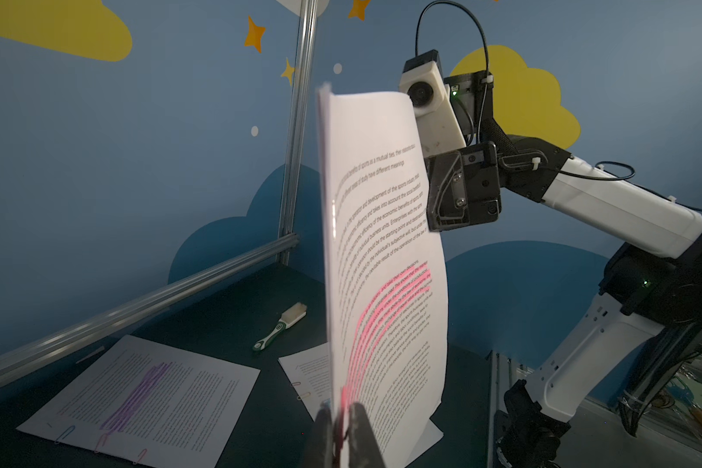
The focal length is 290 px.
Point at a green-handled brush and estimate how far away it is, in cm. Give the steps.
Pixel: (295, 312)
Edge pixels: (253, 347), (305, 305)
Apparent span = √((305 − 253)² + (347 − 305)²) = 67 px
Real span ≈ 16.8 cm
Distance from the camera = focal length × real span / apparent span = 290 × 16.8 / 67 = 72.7 cm
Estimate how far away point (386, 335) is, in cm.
18.2
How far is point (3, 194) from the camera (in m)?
0.39
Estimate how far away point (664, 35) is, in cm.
52.4
